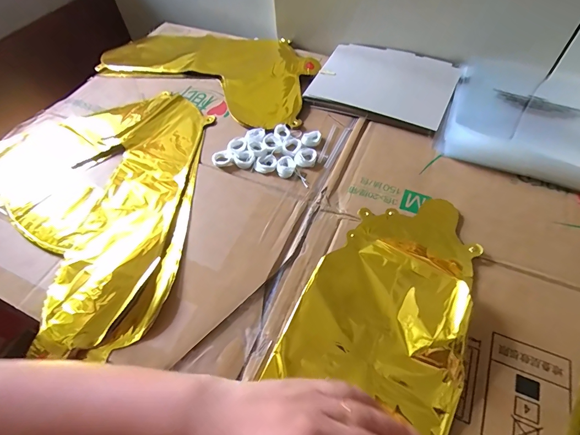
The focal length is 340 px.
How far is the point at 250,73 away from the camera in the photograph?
583 mm

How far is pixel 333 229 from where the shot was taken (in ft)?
1.287

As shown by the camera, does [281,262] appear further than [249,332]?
Yes

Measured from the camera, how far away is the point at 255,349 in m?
0.324

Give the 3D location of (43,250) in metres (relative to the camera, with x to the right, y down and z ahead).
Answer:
(-0.286, 0.038, 0.392)

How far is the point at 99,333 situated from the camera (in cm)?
32.6

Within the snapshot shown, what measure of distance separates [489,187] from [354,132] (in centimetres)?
19.2

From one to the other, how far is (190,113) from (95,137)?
5.58 inches

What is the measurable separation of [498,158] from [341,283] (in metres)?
0.281

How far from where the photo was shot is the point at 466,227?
0.384 m

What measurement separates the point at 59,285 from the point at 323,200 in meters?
0.308

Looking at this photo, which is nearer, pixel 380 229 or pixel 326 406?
pixel 326 406

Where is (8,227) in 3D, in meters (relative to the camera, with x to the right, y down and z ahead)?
(-0.353, 0.013, 0.422)

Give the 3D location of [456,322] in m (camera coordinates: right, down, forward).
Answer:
(0.149, 0.094, 0.302)

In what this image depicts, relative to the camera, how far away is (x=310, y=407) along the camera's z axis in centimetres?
22.3

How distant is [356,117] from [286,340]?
1.134 feet

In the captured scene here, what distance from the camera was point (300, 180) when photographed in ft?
1.444

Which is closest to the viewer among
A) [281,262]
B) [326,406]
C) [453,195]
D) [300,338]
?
[326,406]

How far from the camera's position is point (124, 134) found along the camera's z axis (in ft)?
1.615

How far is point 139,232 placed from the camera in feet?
1.299

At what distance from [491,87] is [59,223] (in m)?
0.629

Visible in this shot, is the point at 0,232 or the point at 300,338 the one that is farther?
the point at 0,232

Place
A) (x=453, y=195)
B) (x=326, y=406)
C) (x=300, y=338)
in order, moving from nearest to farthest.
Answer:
(x=326, y=406) < (x=300, y=338) < (x=453, y=195)
